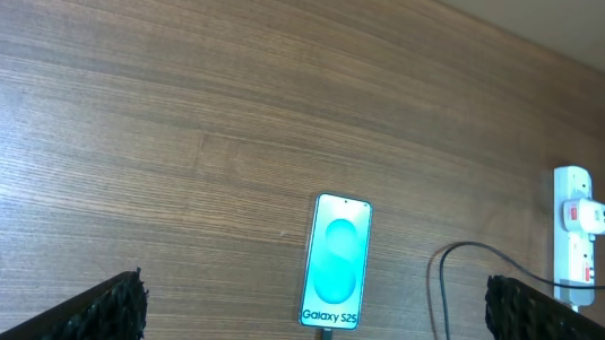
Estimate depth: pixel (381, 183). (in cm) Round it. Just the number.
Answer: 46
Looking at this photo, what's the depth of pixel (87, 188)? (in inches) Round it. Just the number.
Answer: 14
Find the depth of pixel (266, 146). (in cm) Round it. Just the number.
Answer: 42
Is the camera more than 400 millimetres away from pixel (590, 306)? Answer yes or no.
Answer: Yes.
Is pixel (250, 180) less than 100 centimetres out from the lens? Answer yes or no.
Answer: Yes.
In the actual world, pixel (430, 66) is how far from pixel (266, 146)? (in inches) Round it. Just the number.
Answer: 11
